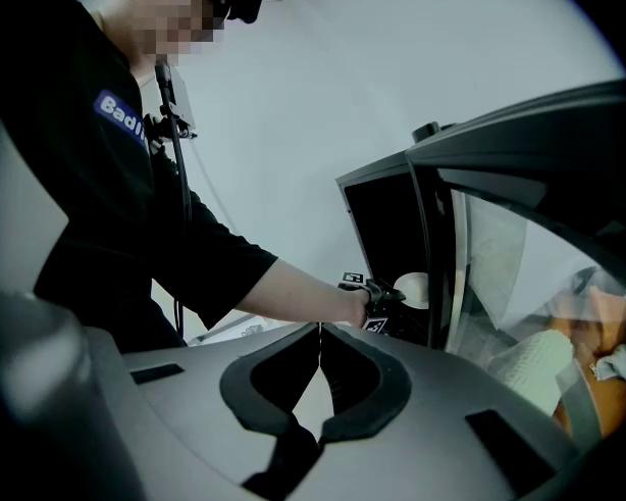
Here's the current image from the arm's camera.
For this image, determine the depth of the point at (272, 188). Approximately 72 cm.
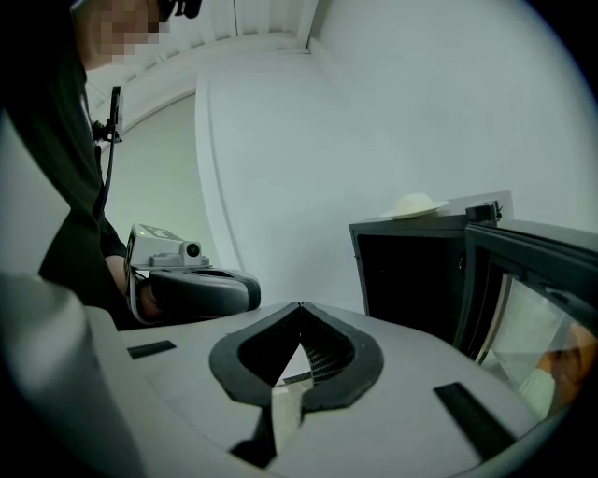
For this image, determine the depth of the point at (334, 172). Approximately 75 cm.
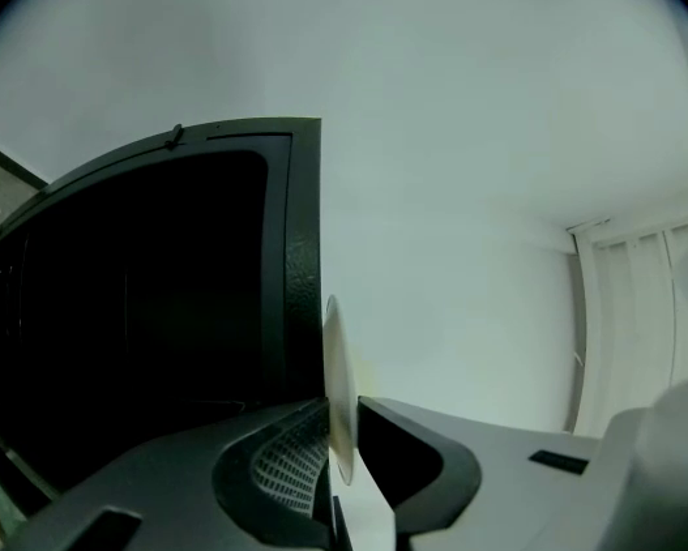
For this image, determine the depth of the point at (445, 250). Approximately 66 cm.
